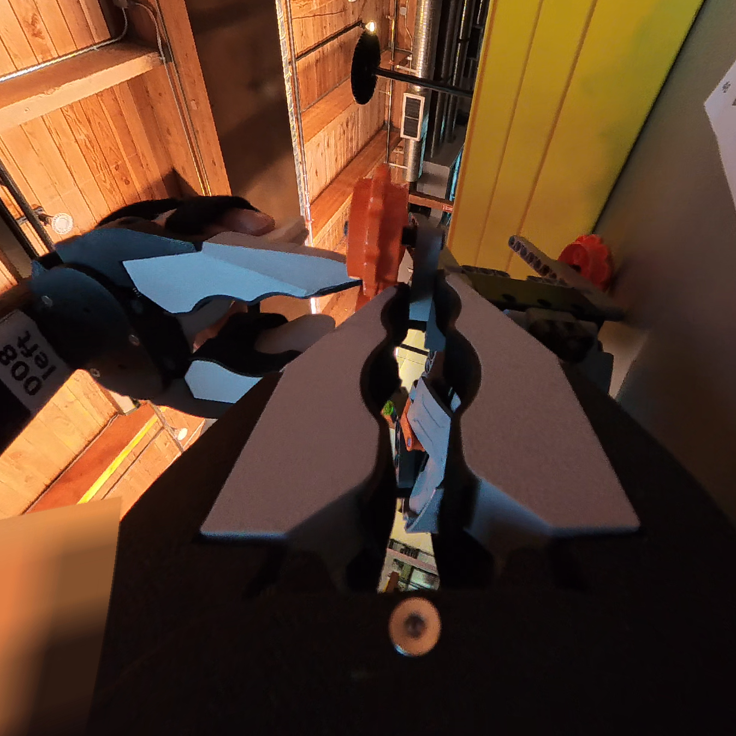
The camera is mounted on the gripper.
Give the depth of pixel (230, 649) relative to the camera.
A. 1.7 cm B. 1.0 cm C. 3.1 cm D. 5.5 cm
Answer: D.
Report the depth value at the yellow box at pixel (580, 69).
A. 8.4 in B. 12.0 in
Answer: A.
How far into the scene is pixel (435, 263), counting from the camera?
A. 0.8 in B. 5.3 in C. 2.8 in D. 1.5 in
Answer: B.
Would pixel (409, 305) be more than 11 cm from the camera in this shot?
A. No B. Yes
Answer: B.
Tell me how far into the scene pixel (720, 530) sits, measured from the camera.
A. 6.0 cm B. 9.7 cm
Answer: A.
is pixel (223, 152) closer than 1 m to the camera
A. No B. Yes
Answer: A.
